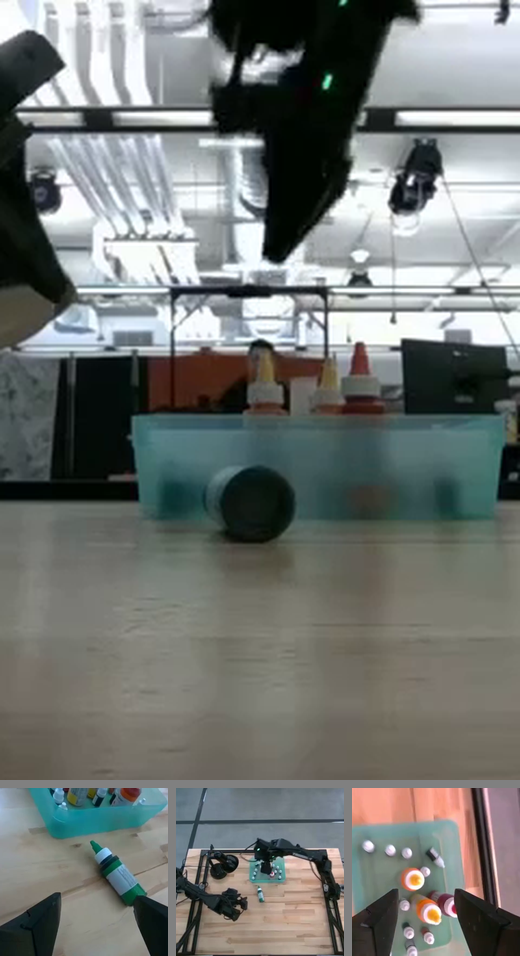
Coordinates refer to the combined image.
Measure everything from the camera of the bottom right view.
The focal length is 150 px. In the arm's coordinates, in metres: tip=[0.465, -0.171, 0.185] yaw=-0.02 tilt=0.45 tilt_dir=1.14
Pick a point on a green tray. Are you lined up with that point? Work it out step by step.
Green tray: pixel (447, 844)
Where the gripper would land: (409, 889)
Gap right in the image ~ 0.092 m
Gap up in the image ~ 0.088 m
Image right, in the arm's axes = (cos(yaw), sin(yaw)) = (cos(-0.02), sin(-0.02)) = (1.000, -0.020)
Image up, in the arm's axes = (-sin(yaw), cos(yaw)) = (0.020, 1.000)
Move = gap right * image right + gap up * image up = 0.092 * (1.000, -0.020) + 0.088 * (0.020, 1.000) = (0.094, 0.086) m
Target = tip + move = (0.465, -0.171) + (0.094, 0.086) = (0.559, -0.085) m
Distance to move = sqrt(0.094**2 + 0.086**2) = 0.127 m
Lined up (within 0.02 m)? 0.127 >= 0.02, so no
